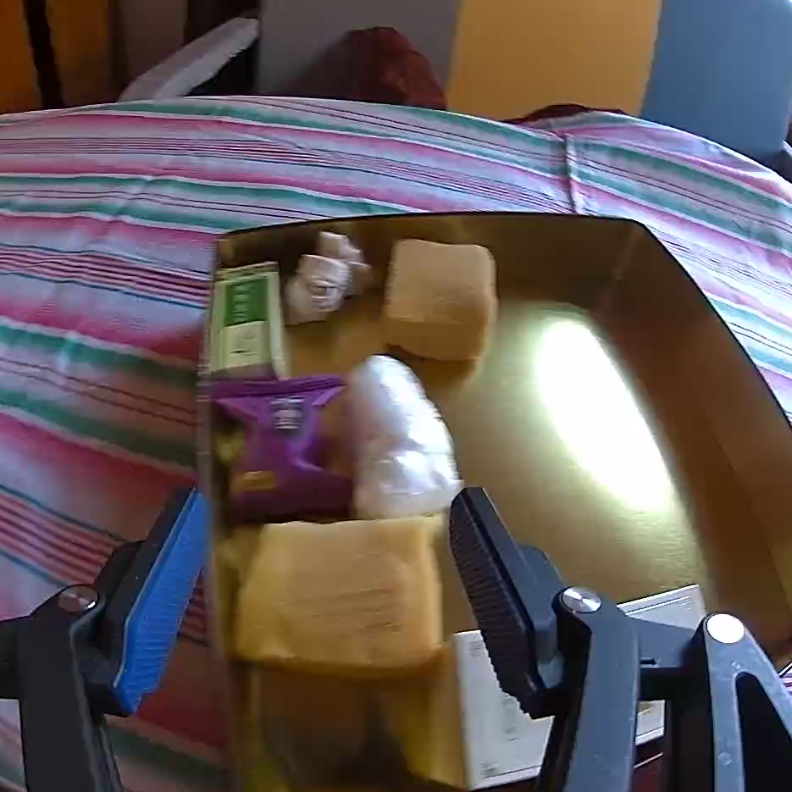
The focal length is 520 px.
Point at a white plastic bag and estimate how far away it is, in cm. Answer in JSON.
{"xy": [402, 445], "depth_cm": 19.8}
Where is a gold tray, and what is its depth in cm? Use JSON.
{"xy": [618, 425], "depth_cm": 25.4}
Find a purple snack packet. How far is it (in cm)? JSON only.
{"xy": [279, 479], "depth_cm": 20.2}
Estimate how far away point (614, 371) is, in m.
0.280
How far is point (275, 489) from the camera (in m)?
0.203
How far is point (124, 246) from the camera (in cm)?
34.7
